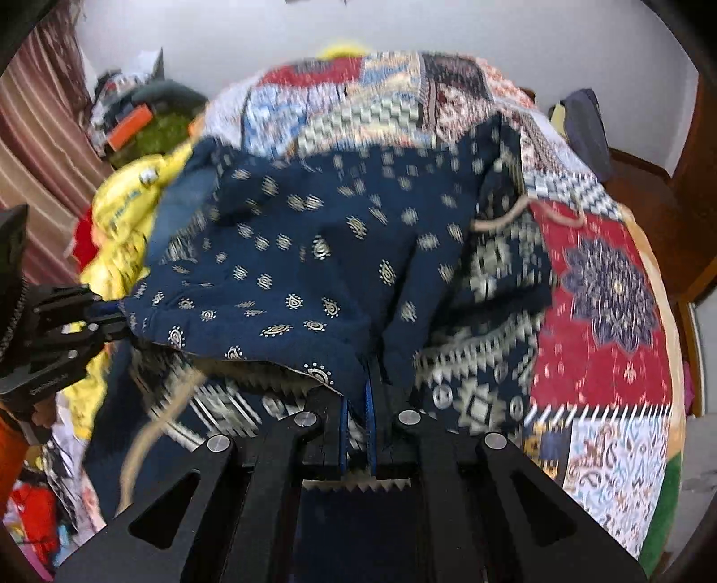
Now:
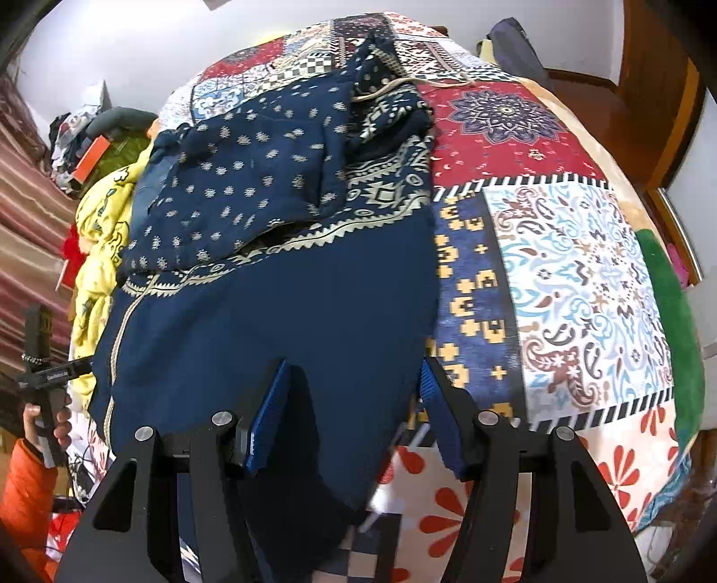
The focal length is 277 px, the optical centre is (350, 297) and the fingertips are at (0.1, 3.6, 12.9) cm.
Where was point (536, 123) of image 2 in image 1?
[640, 316]
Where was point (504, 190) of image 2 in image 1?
[589, 427]
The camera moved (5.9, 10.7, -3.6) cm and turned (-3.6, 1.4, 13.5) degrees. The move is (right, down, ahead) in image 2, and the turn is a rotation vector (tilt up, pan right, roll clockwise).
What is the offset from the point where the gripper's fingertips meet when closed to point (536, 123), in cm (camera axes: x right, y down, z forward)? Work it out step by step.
In image 1: (640, 316)
Lens distortion: too large to triangulate
Estimated depth ≈ 16.6 cm
Right of the camera ≈ 16.5 cm
Down from the camera ≈ -15.4 cm
Offset = (right, down, depth) - fingertips = (16.5, -15.4, 16.6) - (0.1, 3.6, 12.9) = (16.4, -19.0, 3.7) cm
If I closed now, would that point be between the fingertips? no
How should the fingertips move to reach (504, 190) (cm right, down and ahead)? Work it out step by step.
In image 1: (589, 427)
Lens distortion: too large to triangulate
Estimated depth ≈ 15.1 cm
Right of the camera ≈ 10.1 cm
Down from the camera ≈ -7.0 cm
Offset = (right, down, depth) - fingertips = (10.1, -7.0, 15.1) - (0.1, 3.6, 12.9) = (10.0, -10.6, 2.2) cm
If I closed now, would that point be between the fingertips? no
